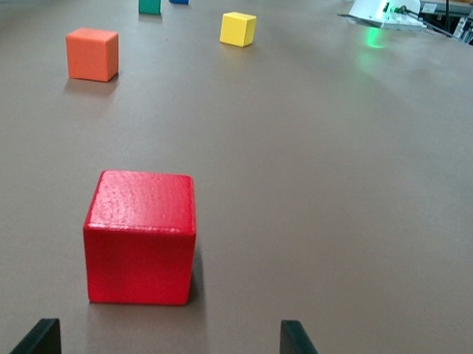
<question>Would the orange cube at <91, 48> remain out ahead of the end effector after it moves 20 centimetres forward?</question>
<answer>Yes</answer>
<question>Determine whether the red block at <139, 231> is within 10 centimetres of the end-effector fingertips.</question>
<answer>Yes</answer>
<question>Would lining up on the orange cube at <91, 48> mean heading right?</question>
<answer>No</answer>
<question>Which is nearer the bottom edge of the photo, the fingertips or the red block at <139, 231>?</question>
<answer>The fingertips</answer>
